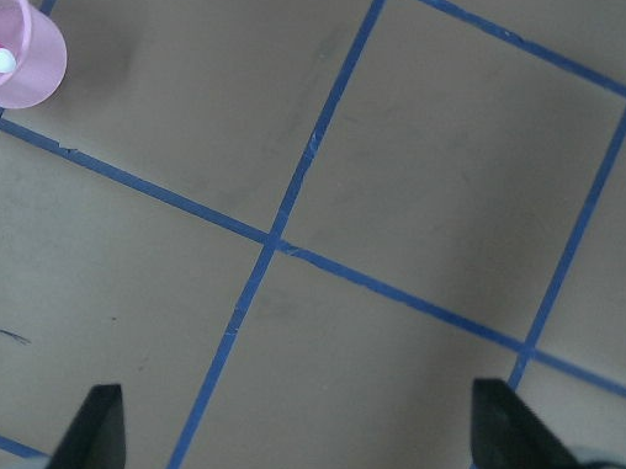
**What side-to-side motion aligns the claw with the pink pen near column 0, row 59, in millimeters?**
left by 164 mm

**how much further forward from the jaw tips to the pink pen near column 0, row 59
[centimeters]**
20.0 cm

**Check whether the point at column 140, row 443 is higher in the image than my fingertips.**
no

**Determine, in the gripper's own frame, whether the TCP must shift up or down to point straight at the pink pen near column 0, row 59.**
up

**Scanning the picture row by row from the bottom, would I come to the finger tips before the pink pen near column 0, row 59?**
yes

